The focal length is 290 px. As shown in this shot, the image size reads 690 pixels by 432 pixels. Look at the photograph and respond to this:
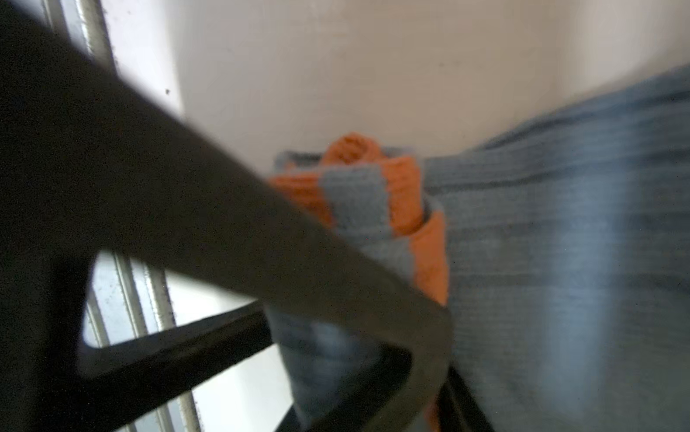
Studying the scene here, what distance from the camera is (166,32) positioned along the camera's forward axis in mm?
105

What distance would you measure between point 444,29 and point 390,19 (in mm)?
14

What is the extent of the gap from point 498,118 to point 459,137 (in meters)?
0.010

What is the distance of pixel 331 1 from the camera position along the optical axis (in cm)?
8.0

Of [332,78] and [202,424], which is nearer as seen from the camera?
[332,78]

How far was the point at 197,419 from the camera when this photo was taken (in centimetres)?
15.7

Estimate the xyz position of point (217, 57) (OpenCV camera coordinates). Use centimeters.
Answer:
(-3.9, -4.7, 9.9)

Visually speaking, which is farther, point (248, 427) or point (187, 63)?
point (248, 427)

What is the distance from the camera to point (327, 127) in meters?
0.089

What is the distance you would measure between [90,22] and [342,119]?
0.328 ft

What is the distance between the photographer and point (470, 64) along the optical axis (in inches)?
2.73

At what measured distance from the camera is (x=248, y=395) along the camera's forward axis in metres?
0.135

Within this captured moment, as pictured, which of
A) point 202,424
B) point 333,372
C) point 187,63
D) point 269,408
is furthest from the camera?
point 202,424

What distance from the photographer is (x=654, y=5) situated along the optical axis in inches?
2.07

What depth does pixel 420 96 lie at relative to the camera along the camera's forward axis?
7.6cm

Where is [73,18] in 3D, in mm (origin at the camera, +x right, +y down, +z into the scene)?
(-94, -65, 118)

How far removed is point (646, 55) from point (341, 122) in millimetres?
72
